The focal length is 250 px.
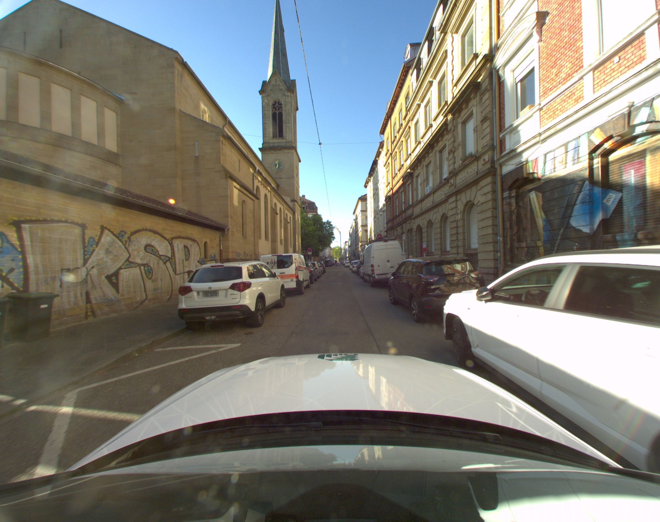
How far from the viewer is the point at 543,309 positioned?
2.15 meters

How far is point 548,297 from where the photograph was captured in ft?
7.04

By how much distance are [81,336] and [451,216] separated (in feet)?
44.6

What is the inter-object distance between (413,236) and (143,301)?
16699 millimetres

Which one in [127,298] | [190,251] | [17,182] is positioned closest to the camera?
[17,182]

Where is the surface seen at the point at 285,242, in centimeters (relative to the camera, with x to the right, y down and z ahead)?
(-608, -209, 3081)

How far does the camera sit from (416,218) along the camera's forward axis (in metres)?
18.0

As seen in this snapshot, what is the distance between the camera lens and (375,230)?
38.2 metres

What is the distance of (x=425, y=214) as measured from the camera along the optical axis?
1638 centimetres

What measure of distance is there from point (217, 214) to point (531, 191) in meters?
14.3

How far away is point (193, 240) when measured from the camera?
11.2m

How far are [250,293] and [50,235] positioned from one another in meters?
4.75

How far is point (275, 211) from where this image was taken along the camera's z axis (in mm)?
24857

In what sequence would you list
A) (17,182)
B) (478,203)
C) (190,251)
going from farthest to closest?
(190,251) → (478,203) → (17,182)

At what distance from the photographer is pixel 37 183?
5.41 m

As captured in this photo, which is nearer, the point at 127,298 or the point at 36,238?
the point at 36,238

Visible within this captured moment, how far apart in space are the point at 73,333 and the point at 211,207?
9655mm

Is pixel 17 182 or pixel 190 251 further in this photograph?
pixel 190 251

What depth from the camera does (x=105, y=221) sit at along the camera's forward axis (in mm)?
6949

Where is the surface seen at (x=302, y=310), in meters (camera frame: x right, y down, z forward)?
(-1.00, 1.56, 7.68)

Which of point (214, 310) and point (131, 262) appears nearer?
point (214, 310)

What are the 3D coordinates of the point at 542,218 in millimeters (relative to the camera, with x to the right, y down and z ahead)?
(5946, -1166, 7059)

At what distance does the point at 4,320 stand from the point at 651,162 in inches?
490
